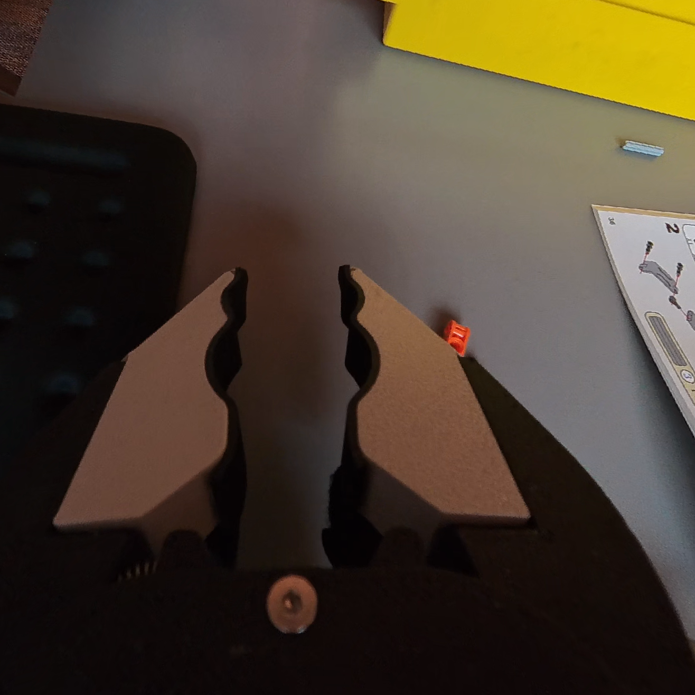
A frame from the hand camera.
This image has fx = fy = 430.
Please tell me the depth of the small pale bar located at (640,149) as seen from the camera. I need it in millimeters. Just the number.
250
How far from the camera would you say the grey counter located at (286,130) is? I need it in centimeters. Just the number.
19.5
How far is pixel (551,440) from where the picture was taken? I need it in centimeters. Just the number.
8.2
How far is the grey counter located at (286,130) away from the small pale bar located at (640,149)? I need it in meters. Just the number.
0.200
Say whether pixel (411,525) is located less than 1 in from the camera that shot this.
no
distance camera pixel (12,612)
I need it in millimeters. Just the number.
52
